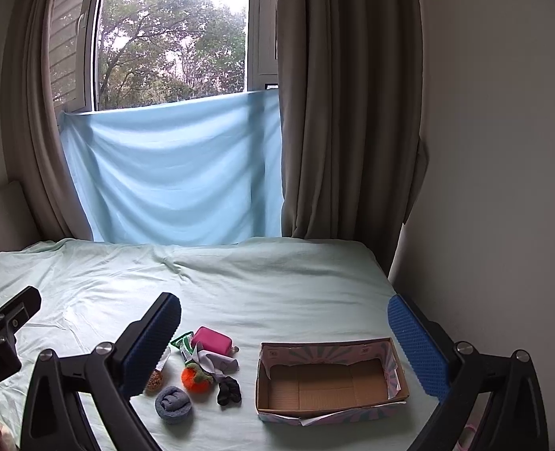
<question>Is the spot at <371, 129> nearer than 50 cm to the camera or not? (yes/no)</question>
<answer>No.</answer>
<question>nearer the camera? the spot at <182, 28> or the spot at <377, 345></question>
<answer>The closer one is the spot at <377, 345>.</answer>
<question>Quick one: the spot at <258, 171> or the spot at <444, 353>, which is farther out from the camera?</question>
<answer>I'd go with the spot at <258, 171>.</answer>
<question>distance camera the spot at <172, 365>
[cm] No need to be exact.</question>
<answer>53 cm from the camera.</answer>
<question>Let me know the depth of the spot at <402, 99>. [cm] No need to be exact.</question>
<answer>I'd say 77 cm.</answer>
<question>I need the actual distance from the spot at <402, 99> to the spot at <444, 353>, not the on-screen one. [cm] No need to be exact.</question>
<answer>roughly 99 cm</answer>
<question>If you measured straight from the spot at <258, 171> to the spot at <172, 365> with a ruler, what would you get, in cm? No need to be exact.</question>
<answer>It comes to 87 cm.</answer>
